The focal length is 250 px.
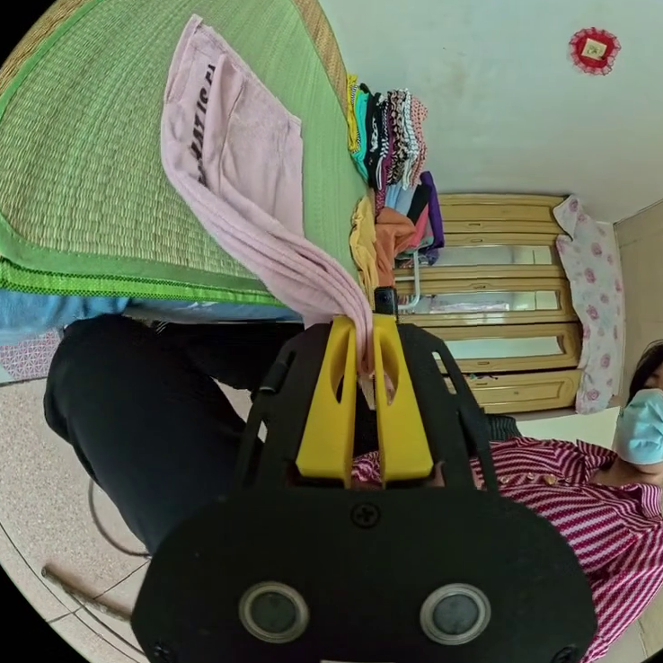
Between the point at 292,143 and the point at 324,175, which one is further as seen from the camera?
the point at 324,175

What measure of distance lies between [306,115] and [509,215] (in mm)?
1883

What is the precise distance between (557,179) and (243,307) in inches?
90.72

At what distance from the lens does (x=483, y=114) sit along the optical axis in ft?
2.77

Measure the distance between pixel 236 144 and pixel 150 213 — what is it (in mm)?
163

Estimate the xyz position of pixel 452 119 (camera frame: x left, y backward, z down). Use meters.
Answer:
(-0.598, -0.943, -1.121)

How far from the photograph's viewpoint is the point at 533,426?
153.6cm

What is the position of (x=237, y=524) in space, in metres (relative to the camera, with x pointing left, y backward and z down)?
(0.023, -0.047, 0.044)

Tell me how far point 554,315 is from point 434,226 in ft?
4.02

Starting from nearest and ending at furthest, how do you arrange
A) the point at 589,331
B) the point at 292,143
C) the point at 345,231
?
the point at 292,143 < the point at 345,231 < the point at 589,331

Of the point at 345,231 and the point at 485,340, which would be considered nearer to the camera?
the point at 345,231

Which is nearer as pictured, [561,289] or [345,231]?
[345,231]

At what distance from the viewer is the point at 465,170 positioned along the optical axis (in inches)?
54.80

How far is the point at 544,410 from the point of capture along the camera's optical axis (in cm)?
156.5

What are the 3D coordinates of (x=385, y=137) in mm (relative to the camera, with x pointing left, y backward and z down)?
(-181, -760, -725)

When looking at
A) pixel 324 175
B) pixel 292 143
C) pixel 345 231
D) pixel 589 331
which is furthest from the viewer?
pixel 589 331

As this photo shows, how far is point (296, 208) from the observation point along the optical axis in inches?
16.71

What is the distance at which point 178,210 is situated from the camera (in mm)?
197

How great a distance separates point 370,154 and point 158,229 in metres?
0.89

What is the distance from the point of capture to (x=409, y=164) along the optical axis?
2.616 feet

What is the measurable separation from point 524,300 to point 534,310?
0.12 m

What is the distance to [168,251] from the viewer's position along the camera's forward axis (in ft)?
0.63

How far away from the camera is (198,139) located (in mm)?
189
